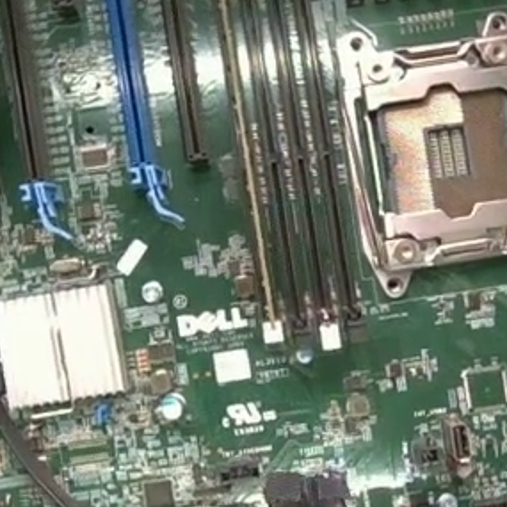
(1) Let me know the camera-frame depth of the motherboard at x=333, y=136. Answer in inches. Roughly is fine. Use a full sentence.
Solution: Relative to the camera, the motherboard at x=333, y=136 sits at a depth of 11 inches.
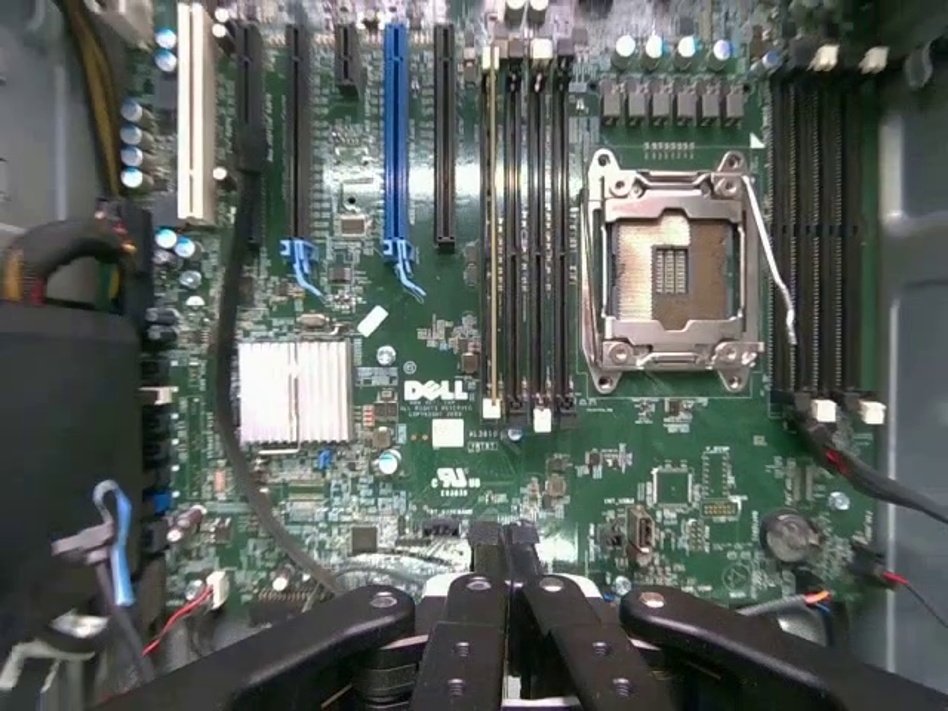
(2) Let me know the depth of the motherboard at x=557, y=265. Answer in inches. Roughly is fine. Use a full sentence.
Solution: Relative to the camera, the motherboard at x=557, y=265 sits at a depth of 10 inches.
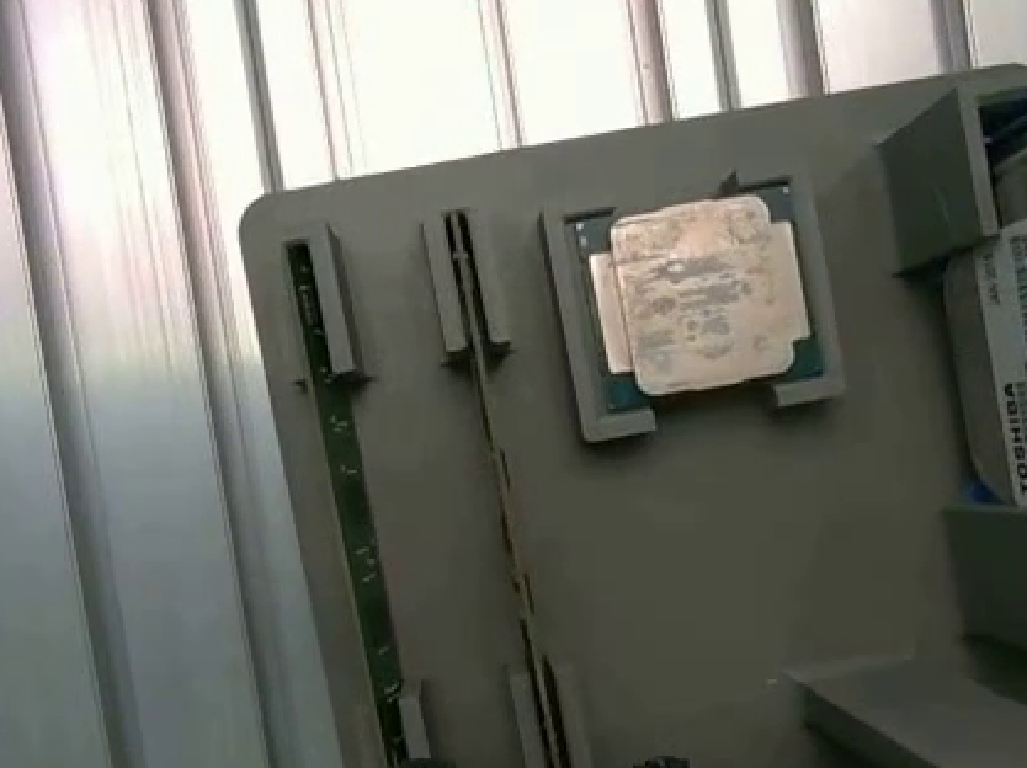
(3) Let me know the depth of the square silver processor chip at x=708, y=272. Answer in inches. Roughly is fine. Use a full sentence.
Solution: Relative to the camera, the square silver processor chip at x=708, y=272 sits at a depth of 9 inches.
